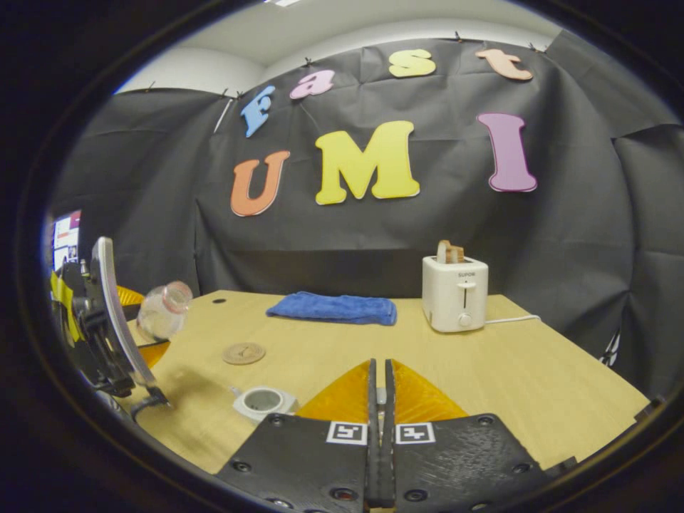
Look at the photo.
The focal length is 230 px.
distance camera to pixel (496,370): 0.25 m.
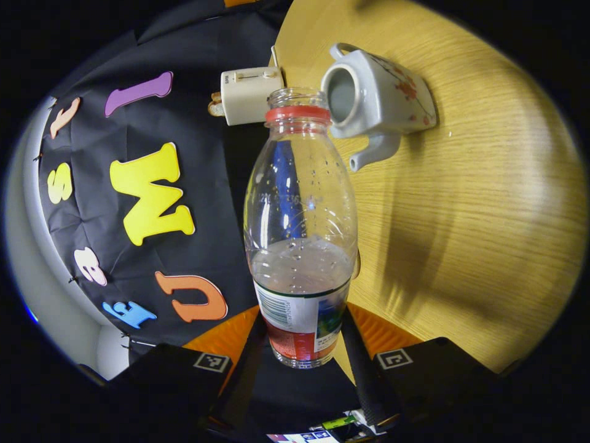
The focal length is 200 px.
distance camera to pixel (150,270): 0.61 m.
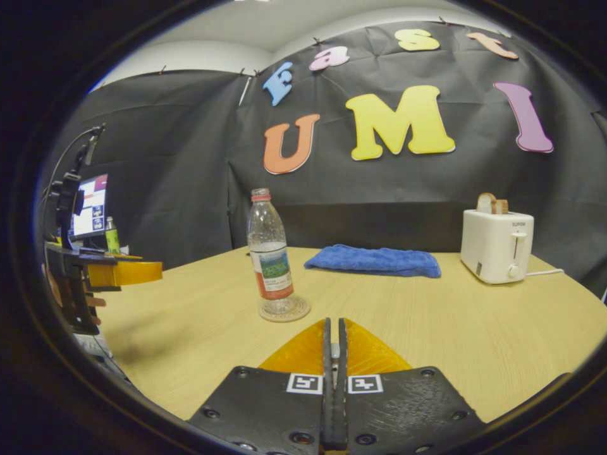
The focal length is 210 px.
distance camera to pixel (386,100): 0.57 m.
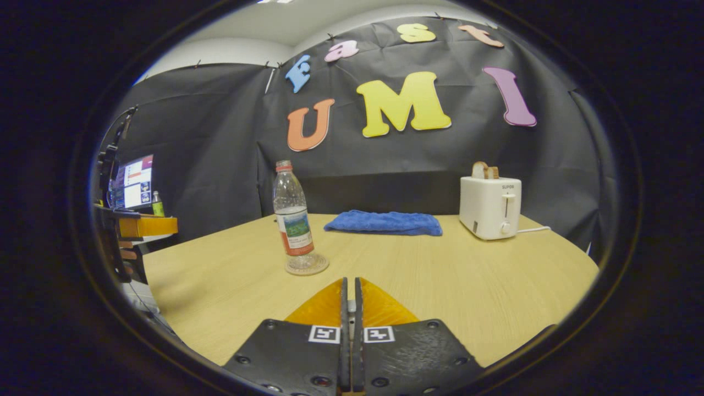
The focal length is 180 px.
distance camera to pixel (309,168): 0.83 m.
